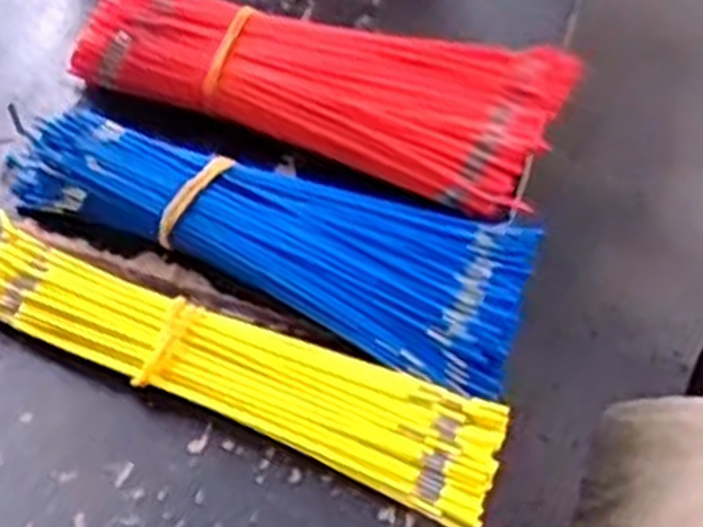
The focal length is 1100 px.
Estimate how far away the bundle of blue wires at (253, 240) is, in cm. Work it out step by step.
Edges: (7, 181), (521, 314)
Actual size: about 25.0 cm
Size in the image = sqrt((521 - 7)^2 + (314 - 181)^2) = 531 px
Distance = focal length * actual size / size in the image = 1100 * 25.0 / 531 = 51.8 cm
